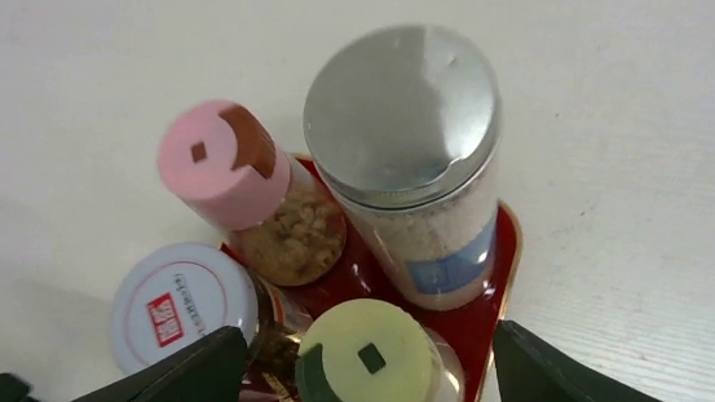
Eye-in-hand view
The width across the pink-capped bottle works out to 4.5 cm.
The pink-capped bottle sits 24.2 cm from the camera.
